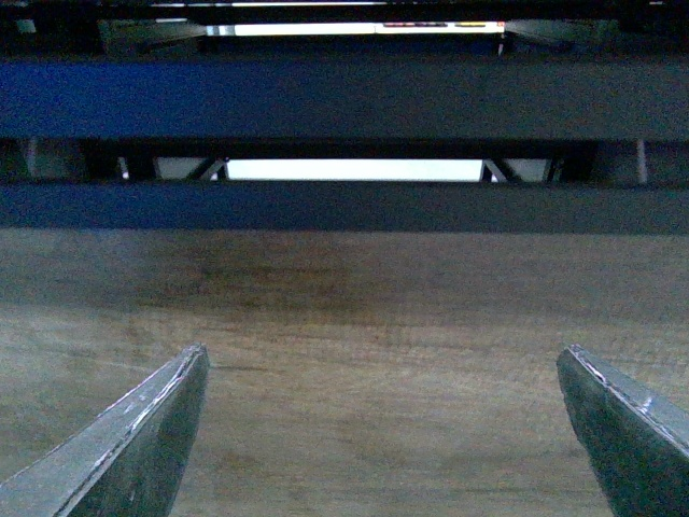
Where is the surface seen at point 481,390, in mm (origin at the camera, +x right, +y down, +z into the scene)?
(81, 75, 253)

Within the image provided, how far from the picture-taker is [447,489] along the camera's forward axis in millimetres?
301

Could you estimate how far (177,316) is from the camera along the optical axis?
23.9 cm

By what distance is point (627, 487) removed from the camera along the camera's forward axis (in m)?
0.079

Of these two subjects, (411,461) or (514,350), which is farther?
(411,461)

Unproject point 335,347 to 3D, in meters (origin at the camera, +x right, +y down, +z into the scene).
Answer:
(-0.005, 0.047, 0.244)

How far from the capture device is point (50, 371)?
0.262 m

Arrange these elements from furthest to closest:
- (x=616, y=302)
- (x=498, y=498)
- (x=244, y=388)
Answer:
1. (x=498, y=498)
2. (x=244, y=388)
3. (x=616, y=302)

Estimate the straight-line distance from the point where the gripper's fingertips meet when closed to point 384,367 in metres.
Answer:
0.154

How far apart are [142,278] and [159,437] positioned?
17.0 centimetres

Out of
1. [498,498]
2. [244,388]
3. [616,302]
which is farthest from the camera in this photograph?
[498,498]

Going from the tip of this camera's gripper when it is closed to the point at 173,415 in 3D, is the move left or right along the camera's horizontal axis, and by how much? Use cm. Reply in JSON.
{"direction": "left", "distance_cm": 4.1}

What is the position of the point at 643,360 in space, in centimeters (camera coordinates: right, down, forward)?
(16.7, 5.4, 23.7)

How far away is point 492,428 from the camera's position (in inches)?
10.57

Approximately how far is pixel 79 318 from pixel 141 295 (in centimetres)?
4.3

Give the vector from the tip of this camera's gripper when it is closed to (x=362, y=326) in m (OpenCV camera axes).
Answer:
(0.002, 0.012, 0.136)

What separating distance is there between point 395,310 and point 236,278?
0.283ft

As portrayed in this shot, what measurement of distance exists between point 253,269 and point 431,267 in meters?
0.091

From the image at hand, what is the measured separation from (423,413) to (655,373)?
0.133m

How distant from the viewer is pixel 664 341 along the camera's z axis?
0.758 feet

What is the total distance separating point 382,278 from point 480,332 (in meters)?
0.063

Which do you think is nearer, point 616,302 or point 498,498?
point 616,302

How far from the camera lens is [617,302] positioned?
22.2 centimetres

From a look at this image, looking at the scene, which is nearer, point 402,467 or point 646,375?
point 646,375

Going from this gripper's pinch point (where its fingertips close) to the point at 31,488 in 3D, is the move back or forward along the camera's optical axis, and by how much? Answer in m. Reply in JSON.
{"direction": "back", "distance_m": 0.041}

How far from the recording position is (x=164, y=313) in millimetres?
239

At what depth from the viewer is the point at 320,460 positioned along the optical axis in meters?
0.292
